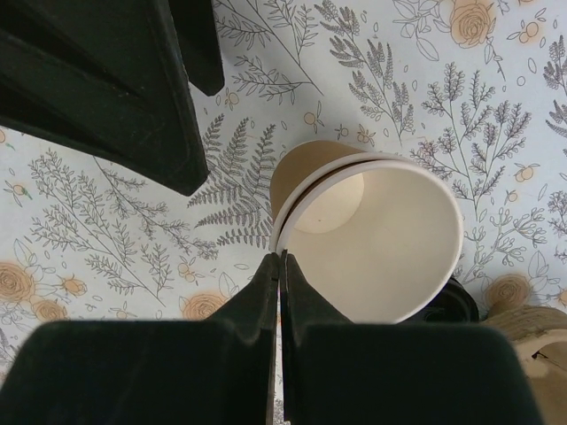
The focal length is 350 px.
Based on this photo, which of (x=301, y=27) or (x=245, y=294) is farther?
(x=301, y=27)

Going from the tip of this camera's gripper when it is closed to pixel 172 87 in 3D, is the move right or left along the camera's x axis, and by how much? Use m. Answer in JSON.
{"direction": "left", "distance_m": 0.031}

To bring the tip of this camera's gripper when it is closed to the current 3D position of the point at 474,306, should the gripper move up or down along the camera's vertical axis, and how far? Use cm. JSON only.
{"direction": "down", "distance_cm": 4.3}

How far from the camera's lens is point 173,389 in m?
0.030

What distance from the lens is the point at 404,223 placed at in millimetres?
184

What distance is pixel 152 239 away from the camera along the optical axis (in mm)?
285

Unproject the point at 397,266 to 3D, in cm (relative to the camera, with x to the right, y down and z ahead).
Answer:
(5.9, 2.6, 18.2)

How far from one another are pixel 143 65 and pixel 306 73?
6.59 inches

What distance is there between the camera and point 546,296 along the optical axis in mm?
304

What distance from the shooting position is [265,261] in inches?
5.17

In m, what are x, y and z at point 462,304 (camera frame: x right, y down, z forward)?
(0.123, 0.060, 0.238)

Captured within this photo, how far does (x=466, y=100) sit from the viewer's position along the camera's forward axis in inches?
9.73

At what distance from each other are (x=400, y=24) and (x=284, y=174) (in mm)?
131

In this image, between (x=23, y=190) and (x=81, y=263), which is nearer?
(x=23, y=190)

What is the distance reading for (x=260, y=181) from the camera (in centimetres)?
26.9

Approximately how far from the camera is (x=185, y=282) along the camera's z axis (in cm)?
29.9

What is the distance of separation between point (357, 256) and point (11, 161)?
26.5cm

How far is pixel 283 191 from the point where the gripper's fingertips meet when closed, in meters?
0.052

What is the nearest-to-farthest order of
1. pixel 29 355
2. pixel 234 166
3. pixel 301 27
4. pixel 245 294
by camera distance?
pixel 29 355 → pixel 245 294 → pixel 301 27 → pixel 234 166

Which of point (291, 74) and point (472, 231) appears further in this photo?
point (472, 231)

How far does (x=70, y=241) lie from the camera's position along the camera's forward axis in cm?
28.6

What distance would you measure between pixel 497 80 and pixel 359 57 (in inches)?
3.92

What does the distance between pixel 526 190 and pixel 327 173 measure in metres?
0.215

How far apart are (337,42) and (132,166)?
17.8cm

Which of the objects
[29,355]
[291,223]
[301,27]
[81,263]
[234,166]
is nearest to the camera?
[29,355]

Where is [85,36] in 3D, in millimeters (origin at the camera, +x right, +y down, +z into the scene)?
(-50, -45, 86)

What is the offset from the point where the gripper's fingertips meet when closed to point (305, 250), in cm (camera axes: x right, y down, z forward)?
(1.3, 0.0, 4.9)
